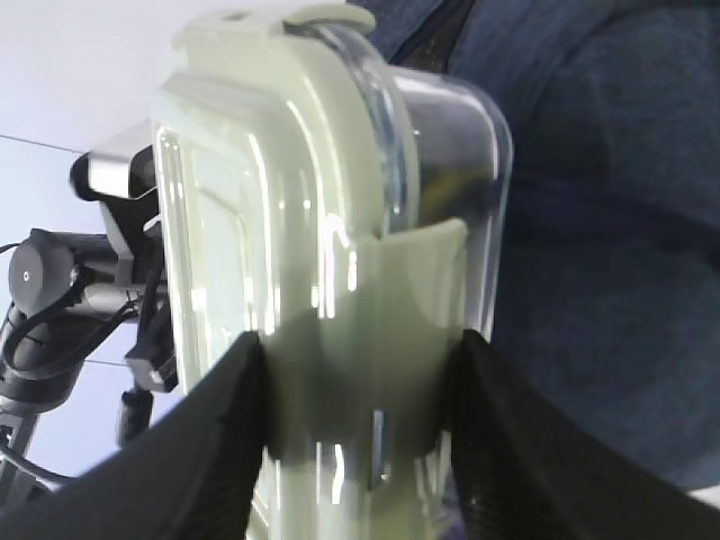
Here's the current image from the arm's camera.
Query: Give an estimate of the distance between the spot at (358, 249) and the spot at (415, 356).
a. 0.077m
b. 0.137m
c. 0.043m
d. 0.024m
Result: d. 0.024m
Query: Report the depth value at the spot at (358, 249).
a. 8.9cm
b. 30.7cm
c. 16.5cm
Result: a. 8.9cm
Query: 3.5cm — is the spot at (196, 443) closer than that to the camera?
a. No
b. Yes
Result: a. No
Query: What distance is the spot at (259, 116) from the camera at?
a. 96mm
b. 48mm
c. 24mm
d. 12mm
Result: a. 96mm
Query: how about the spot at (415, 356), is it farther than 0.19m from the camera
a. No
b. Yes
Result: a. No
